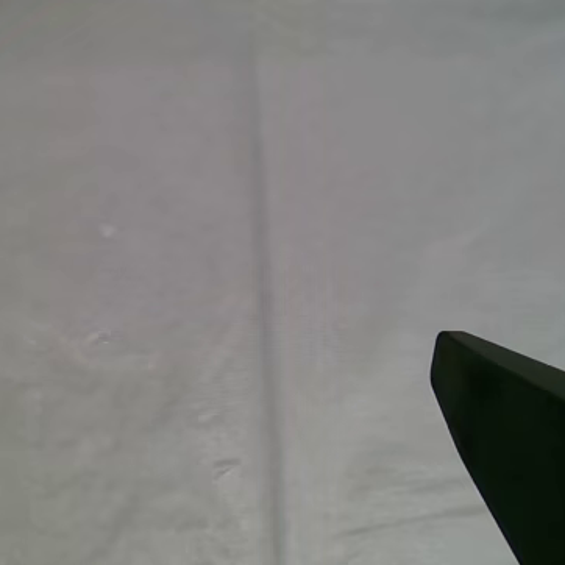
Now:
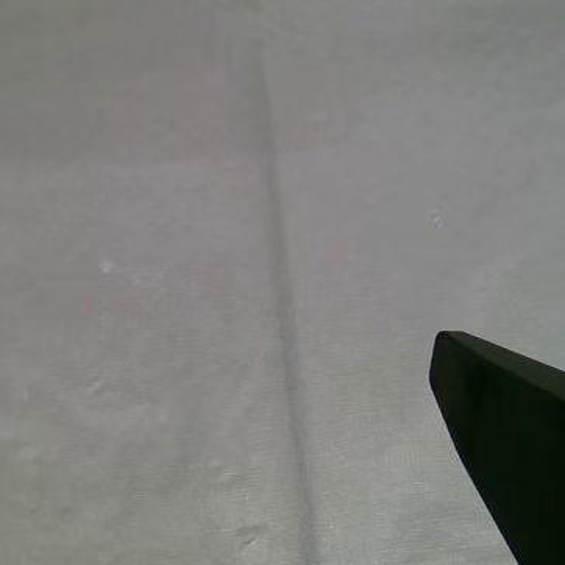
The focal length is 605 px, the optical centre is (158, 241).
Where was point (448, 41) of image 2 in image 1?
[422, 35]
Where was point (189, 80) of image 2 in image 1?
[185, 63]
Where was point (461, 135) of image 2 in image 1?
[428, 122]
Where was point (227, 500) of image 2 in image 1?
[206, 437]
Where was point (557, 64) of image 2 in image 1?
[519, 60]
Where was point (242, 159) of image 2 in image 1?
[231, 138]
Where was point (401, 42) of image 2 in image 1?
[380, 35]
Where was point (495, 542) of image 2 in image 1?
[434, 476]
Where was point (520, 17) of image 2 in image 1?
[489, 15]
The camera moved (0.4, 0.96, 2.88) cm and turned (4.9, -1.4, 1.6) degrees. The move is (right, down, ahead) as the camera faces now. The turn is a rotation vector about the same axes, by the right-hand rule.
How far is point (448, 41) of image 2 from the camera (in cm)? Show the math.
In image 1: (422, 35)
Lens distortion: small
Corrected for the turn = (422, 35) rotated by (-4.9, 1.4, -1.6) degrees = (428, 82)
Shift in y = 82 - 41 = 41 px
Pixels from centre = 82 - 241 = -159 px
Depth = (focal length * move down - pixels from centre * move ahead) / shift = (605 * 0.96 - (-159) * 2.88) / 41 = (580.8 - (-457.92)) / 41 = 1038.72 / 41 = 25.3 cm
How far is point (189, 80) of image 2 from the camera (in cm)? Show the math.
In image 1: (185, 63)
Lens distortion: small
Corrected for the turn = (185, 63) rotated by (-4.9, 1.4, -1.6) degrees = (195, 117)
Shift in y = 117 - 80 = 37 px
Pixels from centre = 117 - 241 = -124 px
Depth = (focal length * move down - pixels from centre * move ahead) / shift = (605 * 0.96 - (-124) * 2.88) / 37 = (580.8 - (-357.12)) / 37 = 937.92 / 37 = 25.3 cm
